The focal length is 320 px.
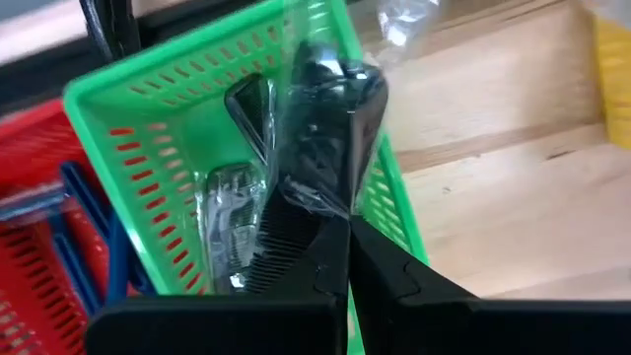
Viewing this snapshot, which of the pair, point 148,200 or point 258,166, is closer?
point 148,200

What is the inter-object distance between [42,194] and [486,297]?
271mm

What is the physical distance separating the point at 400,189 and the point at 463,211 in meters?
0.077

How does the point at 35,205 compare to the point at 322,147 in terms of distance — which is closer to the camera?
the point at 322,147

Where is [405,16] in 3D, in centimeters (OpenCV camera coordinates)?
(4.5, -8.5, 16.4)

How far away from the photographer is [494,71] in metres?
0.168

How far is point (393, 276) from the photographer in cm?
6.6

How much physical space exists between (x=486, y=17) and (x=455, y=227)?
114 millimetres

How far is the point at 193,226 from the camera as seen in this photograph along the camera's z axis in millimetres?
164

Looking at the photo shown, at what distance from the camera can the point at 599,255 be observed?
18.7 cm

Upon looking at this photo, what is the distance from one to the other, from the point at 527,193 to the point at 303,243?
14.4cm

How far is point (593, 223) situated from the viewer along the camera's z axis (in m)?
0.183

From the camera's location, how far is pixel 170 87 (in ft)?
0.470

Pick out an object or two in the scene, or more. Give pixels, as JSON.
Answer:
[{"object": "green mesh bin", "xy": [148, 108]}, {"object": "clear wrapper", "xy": [320, 118]}]

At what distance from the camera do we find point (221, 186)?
0.171 m

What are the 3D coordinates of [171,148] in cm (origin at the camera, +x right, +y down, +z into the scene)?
(-7.7, -1.7, 16.8)

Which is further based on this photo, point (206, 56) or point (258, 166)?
point (258, 166)

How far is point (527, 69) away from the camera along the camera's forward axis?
0.547 ft
